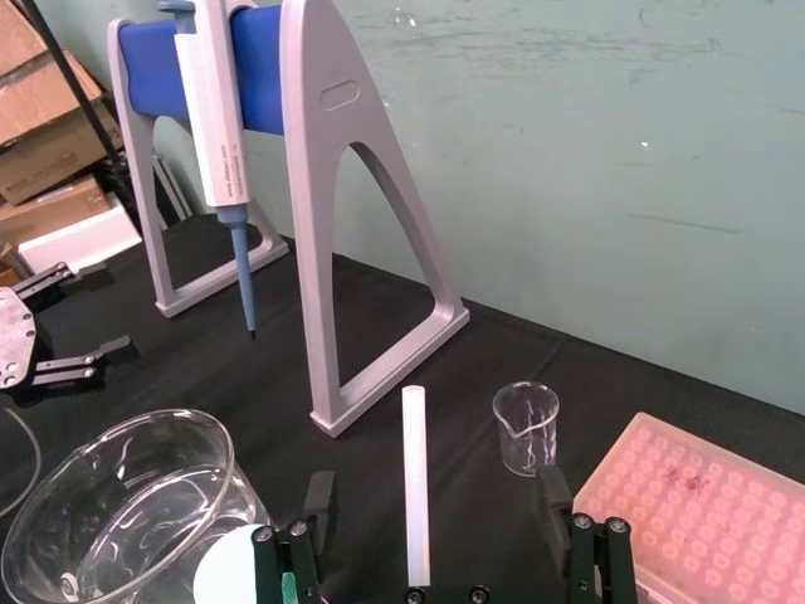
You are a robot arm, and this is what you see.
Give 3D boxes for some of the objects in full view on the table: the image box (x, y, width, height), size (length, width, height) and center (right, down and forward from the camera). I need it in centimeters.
1. small glass beaker: [493, 381, 67, 96], [3.9, 3.8, 5.0], [8.0, 8.1, 31.1] cm

